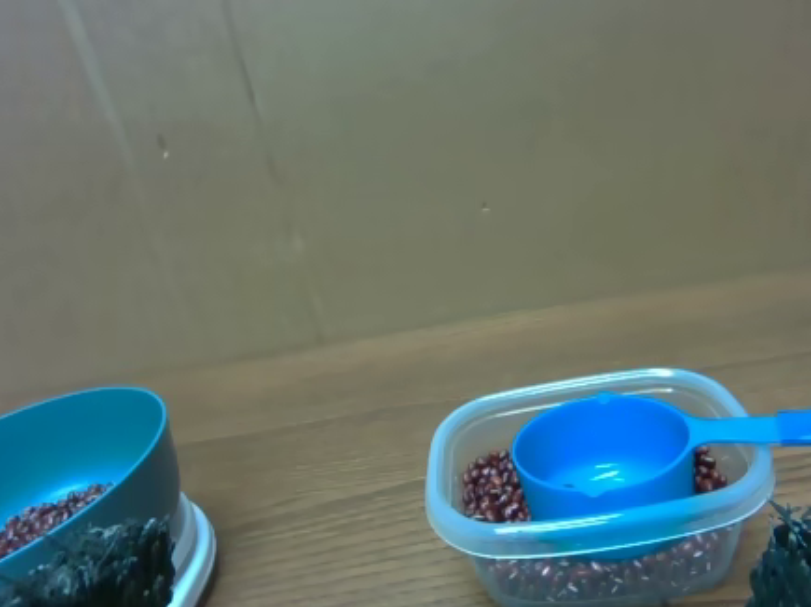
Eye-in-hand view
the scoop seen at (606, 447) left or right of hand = right
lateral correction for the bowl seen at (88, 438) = left
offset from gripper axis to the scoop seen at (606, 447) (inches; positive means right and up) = 2.9, -4.9
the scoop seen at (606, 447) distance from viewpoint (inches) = 13.1
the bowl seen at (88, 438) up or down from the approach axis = down
